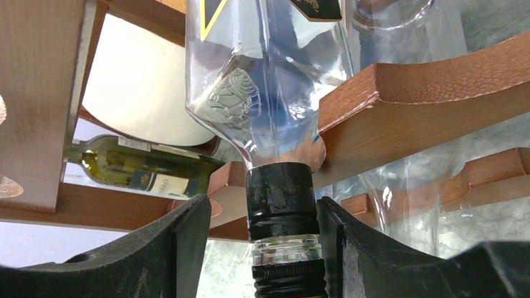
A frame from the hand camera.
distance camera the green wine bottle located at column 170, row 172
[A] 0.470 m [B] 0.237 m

[A] 0.470 m

